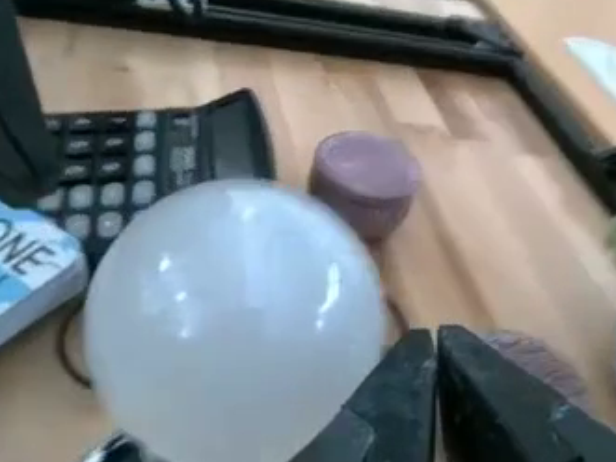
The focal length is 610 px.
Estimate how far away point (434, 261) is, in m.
0.35
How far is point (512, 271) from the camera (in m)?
0.37
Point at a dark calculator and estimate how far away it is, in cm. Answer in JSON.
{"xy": [138, 153], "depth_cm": 31.2}
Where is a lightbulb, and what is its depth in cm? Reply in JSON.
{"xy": [237, 317], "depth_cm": 10.4}
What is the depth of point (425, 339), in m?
0.10
